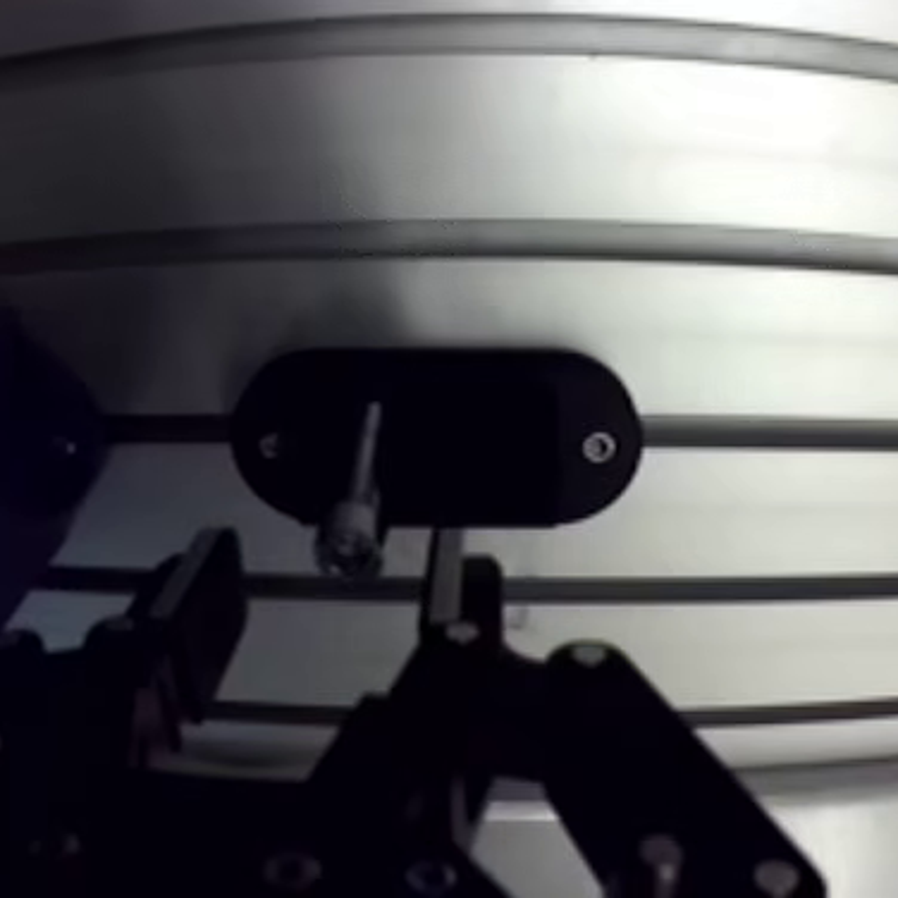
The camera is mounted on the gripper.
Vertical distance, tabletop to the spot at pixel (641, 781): 142 mm
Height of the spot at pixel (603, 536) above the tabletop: 0 mm
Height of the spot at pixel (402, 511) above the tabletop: 16 mm
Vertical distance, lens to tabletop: 217 mm
